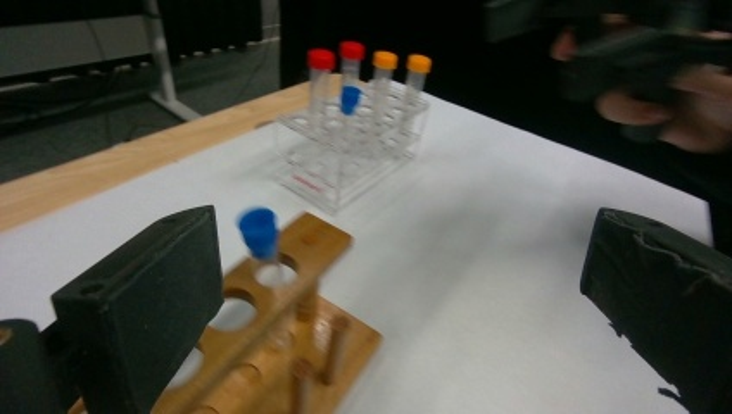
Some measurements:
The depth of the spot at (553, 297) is 31 cm.
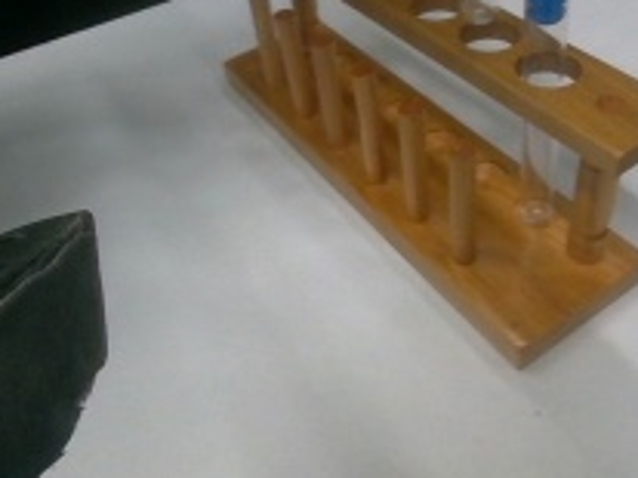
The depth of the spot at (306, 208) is 32 cm.
